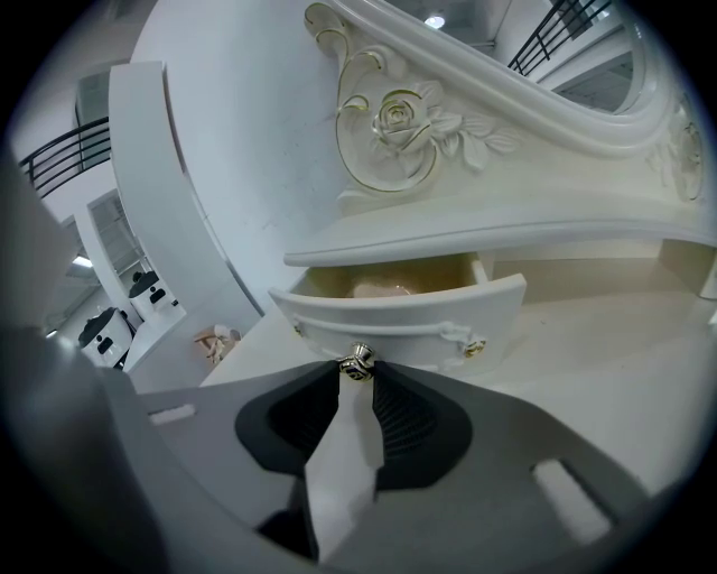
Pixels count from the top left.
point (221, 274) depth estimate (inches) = 23
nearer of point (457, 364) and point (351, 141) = point (457, 364)
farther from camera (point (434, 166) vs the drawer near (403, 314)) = point (434, 166)
